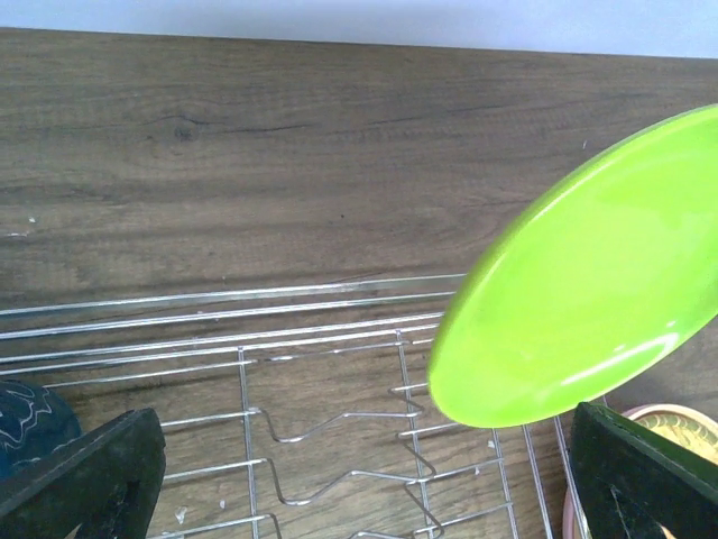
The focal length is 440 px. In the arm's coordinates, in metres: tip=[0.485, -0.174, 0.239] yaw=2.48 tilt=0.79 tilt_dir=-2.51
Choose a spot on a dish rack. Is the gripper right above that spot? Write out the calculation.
Dish rack: pixel (287, 395)
Going straight down, the gripper lands at: (280, 423)
Offset right in the image: about 0.004 m
Offset up in the image: about 0.019 m
Image right, in the arm's axes = (cos(yaw), sin(yaw)) = (cos(2.48), sin(2.48)) = (-0.789, 0.614)
Image up, in the arm's axes = (-sin(yaw), cos(yaw)) = (-0.614, -0.789)
Move = offset right * image right + offset up * image up = 0.004 * (-0.789, 0.614) + 0.019 * (-0.614, -0.789) = (-0.015, -0.013) m
New position = tip + move = (0.485, -0.174) + (-0.015, -0.013) = (0.470, -0.187) m
Distance to move = sqrt((-0.015)^2 + (-0.013)^2) = 0.01985 m
Lined up (within 0.02 m)? 0.01985 < 0.02, so yes
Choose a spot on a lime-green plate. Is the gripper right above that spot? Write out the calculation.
Lime-green plate: pixel (599, 281)
Going straight down, the gripper lands at: (280, 423)
Offset right in the image: about 0.099 m
Offset up in the image: about 0.050 m
Image right, in the arm's axes = (cos(yaw), sin(yaw)) = (cos(2.48), sin(2.48)) = (-0.789, 0.614)
Image up, in the arm's axes = (-sin(yaw), cos(yaw)) = (-0.614, -0.789)
Move = offset right * image right + offset up * image up = 0.099 * (-0.789, 0.614) + 0.050 * (-0.614, -0.789) = (-0.109, 0.021) m
New position = tip + move = (0.485, -0.174) + (-0.109, 0.021) = (0.376, -0.153) m
Distance to move = sqrt((-0.109)^2 + 0.021^2) = 0.111 m
Lined up (within 0.02 m)? 0.111 >= 0.02, so no
